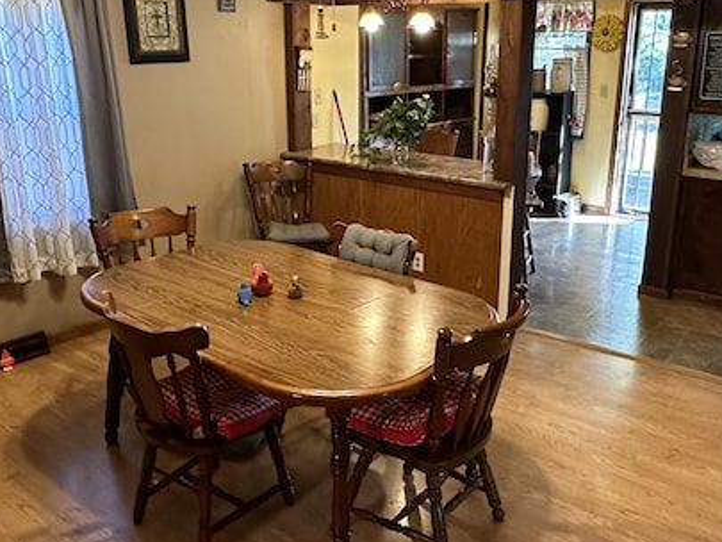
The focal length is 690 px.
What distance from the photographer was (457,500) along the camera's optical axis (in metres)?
2.47

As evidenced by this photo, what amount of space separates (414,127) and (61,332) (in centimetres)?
245

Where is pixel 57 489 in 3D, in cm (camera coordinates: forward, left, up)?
(285, 119, -86)

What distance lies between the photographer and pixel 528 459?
298 centimetres

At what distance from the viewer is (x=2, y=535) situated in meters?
2.60

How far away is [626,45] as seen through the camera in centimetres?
658

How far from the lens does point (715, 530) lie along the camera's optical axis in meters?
2.53

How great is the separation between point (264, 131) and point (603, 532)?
3.47 m

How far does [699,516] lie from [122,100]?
3633 millimetres

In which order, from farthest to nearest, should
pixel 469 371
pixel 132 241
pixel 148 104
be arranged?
1. pixel 148 104
2. pixel 132 241
3. pixel 469 371

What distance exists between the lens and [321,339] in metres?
2.35

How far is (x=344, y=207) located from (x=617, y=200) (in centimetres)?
369

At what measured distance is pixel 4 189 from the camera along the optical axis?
3.64m

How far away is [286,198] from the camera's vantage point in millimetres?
4744

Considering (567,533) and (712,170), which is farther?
(712,170)

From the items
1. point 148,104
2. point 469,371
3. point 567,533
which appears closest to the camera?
point 469,371

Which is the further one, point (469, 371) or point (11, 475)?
point (11, 475)

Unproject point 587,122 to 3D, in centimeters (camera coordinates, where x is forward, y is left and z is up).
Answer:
(703, -236, 155)

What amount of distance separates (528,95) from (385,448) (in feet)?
8.01

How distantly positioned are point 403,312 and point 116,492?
4.44 feet

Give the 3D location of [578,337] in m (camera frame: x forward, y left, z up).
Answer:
(4.17, -1.33, -0.40)

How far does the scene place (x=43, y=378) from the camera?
374cm

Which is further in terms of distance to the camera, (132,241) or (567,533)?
(132,241)
